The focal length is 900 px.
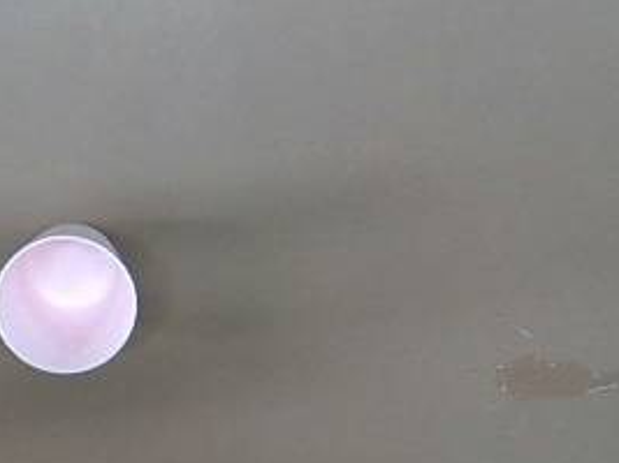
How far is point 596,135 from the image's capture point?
0.60m

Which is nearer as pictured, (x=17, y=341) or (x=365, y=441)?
(x=17, y=341)

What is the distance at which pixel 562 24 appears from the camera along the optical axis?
1.896 ft

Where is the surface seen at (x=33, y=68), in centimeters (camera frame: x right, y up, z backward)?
(-16.2, 9.6, -51.4)

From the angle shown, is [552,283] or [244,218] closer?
[244,218]

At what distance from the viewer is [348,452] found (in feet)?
2.01

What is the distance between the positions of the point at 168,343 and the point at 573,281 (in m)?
0.27

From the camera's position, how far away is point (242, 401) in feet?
1.93

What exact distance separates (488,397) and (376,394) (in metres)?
0.08

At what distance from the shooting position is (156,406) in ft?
1.89

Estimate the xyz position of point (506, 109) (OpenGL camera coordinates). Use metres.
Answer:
(0.120, 0.075, -0.583)

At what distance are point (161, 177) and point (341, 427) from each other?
209 mm

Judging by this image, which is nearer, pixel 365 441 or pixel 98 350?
pixel 98 350

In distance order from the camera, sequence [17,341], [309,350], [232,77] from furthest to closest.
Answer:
[309,350]
[232,77]
[17,341]

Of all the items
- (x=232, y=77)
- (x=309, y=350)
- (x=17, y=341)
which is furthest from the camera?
(x=309, y=350)

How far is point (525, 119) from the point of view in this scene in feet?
1.92

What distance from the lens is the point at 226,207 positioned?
21.97 inches

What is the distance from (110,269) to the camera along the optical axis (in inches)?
21.23

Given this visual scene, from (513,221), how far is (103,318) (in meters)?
0.27

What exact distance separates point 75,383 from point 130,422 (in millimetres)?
46

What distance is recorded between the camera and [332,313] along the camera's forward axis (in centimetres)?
58.9

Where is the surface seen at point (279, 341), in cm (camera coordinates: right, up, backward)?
(-2.1, -7.2, -58.5)

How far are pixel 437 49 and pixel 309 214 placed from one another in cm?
12.6
